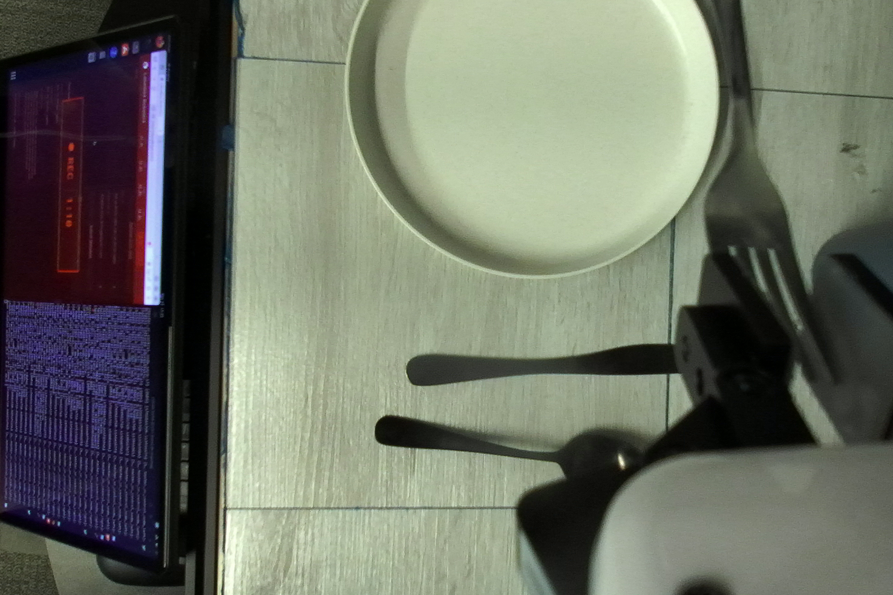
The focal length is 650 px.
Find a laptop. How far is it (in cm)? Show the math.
Pixel: (80, 293)
Opposite edges: (84, 549), (86, 39)
Apparent size = √((86 − 84)² + (549 − 39)²) = 510 px
True size ≈ 35.9 cm
Distance = focal length × true size / apparent size = 650 × 35.9 / 510 = 45.8 cm
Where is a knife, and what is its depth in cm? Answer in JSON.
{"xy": [539, 367], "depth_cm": 46.2}
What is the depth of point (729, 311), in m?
0.138
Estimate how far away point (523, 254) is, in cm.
45.6
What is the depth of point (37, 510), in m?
0.481
